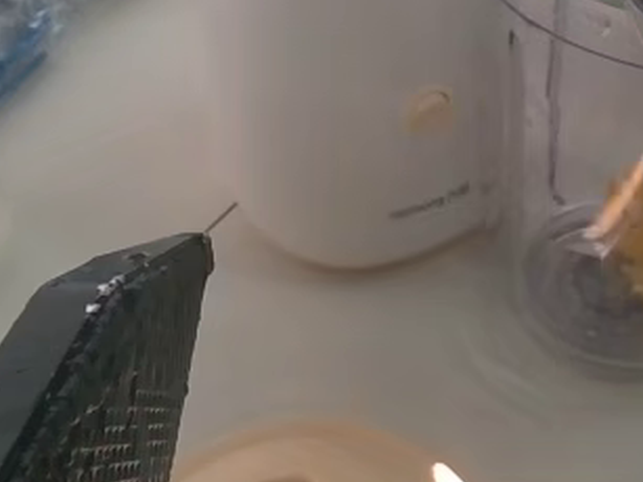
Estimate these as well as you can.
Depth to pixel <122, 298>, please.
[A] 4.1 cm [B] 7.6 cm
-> [B]
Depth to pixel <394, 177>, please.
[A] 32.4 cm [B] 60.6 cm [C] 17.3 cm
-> [A]
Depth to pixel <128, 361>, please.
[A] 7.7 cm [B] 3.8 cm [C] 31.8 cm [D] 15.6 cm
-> [A]
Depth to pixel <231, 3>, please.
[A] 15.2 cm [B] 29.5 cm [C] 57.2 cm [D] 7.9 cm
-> [B]
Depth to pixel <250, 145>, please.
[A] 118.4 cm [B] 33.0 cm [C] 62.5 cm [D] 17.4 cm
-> [B]
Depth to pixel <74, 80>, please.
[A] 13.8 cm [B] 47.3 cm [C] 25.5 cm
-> [B]
